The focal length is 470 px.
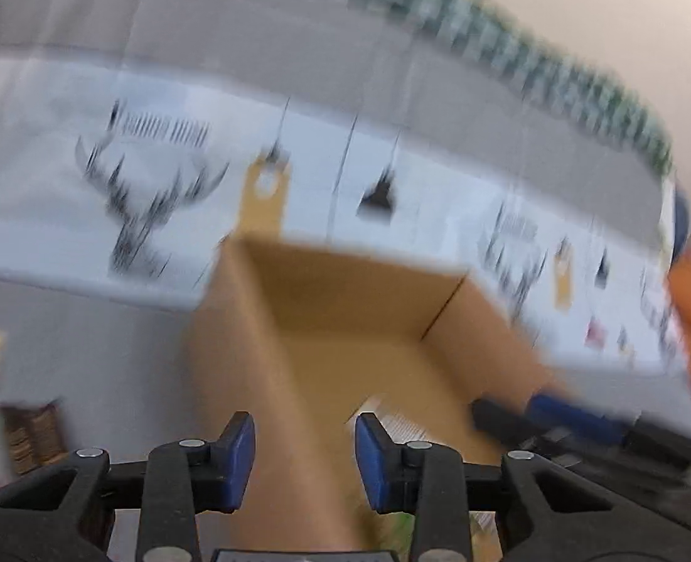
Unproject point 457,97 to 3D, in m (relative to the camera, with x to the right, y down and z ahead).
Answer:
(0.180, -0.291, 0.686)

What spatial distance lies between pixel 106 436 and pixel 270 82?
0.456m

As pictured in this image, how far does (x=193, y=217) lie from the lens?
549 millimetres

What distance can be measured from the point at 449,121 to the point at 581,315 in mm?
484

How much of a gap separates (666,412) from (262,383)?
91.7cm

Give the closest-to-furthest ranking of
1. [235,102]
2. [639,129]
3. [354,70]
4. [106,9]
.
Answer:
1. [106,9]
2. [235,102]
3. [354,70]
4. [639,129]

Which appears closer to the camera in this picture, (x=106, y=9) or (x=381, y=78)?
(x=106, y=9)

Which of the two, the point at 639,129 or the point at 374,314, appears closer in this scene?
the point at 374,314

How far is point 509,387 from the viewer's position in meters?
0.439

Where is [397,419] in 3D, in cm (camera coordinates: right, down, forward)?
(4.9, 12.7, 41.8)

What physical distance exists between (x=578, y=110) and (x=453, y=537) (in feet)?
3.195

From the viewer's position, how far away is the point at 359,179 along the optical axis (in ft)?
2.118

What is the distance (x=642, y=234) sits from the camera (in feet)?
3.496

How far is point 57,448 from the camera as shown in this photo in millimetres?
255

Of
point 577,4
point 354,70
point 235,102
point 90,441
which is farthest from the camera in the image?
point 577,4

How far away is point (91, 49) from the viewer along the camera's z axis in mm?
439

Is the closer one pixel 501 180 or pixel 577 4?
pixel 501 180

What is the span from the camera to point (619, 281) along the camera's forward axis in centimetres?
98.3

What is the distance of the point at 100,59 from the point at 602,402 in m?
0.898

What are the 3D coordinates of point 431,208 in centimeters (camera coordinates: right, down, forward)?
(13.2, -11.2, 70.3)

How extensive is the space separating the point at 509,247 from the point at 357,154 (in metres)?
0.332

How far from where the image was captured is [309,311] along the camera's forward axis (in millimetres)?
443

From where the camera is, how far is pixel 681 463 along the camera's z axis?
168mm
